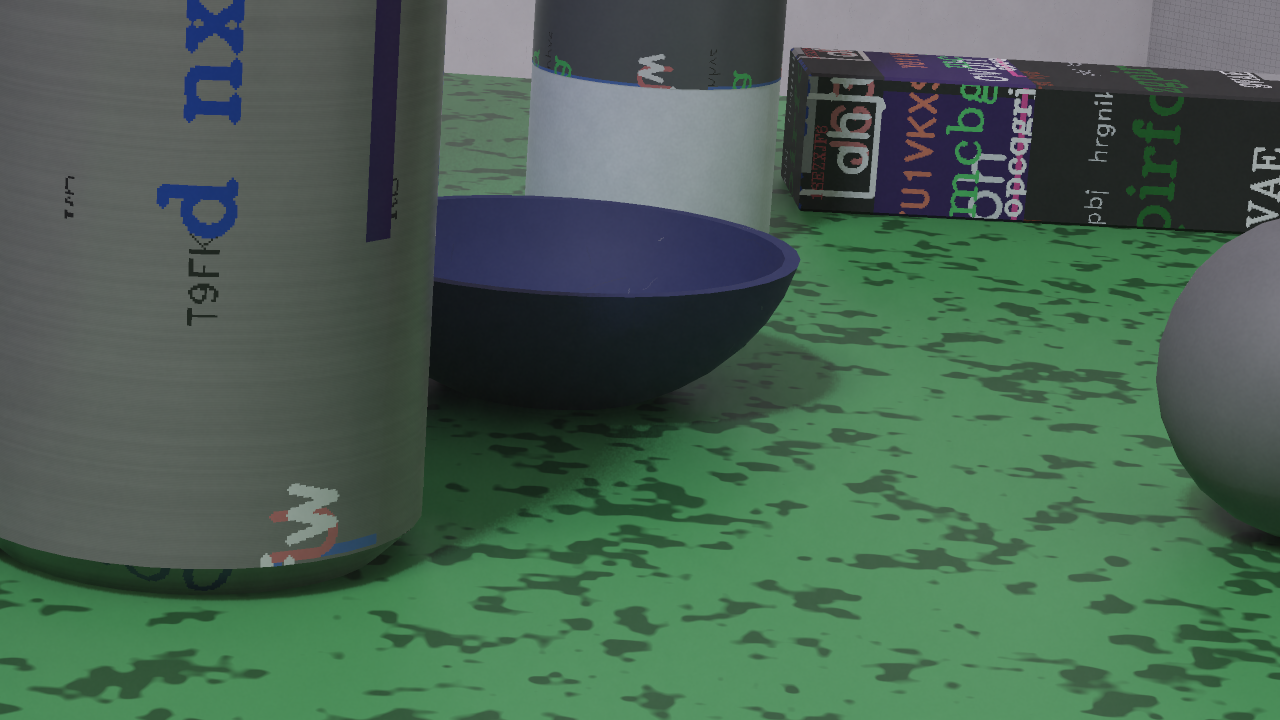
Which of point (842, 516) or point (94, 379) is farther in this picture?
point (842, 516)

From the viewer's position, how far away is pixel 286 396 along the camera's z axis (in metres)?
0.473

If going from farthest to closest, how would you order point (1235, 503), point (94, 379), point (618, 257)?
1. point (618, 257)
2. point (1235, 503)
3. point (94, 379)

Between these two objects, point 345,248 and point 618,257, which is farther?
point 618,257

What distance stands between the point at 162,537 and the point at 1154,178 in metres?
0.405

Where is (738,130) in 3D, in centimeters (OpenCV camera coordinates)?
(2.3, -5.4, 74.7)

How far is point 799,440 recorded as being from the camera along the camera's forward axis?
594 millimetres

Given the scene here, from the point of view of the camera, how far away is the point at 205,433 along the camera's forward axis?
471 mm

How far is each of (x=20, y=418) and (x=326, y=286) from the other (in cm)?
5.1

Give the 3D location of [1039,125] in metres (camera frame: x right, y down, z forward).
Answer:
(0.102, -0.060, 0.812)

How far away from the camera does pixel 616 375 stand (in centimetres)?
58.8

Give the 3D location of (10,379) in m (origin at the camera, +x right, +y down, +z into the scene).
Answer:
(-0.094, 0.003, 0.477)

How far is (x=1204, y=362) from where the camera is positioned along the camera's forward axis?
53.0 cm

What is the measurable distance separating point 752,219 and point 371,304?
288 mm

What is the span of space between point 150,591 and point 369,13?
0.307ft

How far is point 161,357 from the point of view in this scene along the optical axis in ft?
1.533

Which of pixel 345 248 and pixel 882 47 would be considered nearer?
pixel 345 248

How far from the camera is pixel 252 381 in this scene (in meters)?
0.471

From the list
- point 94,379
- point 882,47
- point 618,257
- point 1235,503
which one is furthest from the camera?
point 882,47

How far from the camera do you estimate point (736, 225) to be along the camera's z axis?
64.5 centimetres

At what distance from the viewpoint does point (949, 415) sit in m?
0.619

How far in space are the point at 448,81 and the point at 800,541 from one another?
18.80 inches

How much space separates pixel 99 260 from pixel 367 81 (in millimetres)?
47
